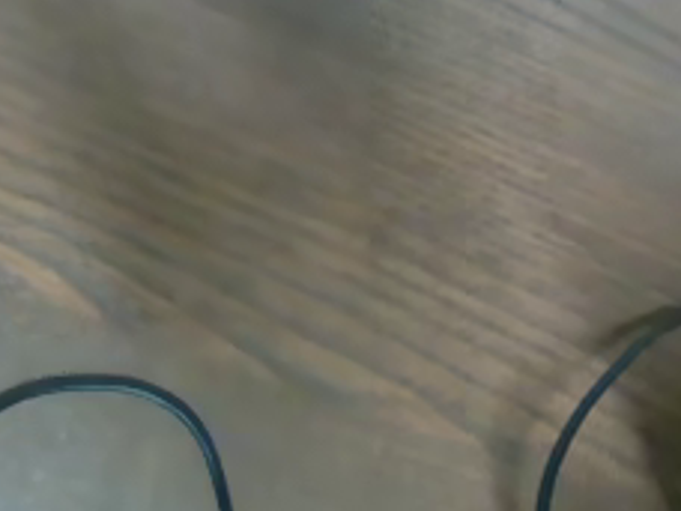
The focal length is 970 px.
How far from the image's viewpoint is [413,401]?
0.40m

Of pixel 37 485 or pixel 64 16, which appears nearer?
pixel 37 485

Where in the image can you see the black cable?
(67, 381)

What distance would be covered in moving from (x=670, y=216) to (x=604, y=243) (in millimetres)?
35

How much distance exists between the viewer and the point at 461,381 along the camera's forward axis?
40.3 cm

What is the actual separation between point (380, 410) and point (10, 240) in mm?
160

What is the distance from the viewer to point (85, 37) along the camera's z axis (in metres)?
0.39

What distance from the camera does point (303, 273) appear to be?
394 millimetres

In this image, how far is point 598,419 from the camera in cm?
41.6

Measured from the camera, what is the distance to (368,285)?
0.40 m

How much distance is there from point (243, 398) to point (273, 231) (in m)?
0.07

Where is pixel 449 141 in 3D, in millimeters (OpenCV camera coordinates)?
(44, -48, 428)

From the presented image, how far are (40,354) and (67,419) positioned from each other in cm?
2.7

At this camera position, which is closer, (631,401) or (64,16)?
(64,16)

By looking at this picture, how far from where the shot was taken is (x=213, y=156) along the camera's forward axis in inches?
15.58

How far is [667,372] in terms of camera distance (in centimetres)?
43.0

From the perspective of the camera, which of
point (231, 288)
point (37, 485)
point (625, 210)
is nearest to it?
point (37, 485)

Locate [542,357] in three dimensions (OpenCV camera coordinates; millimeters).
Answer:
(80, 42, 415)
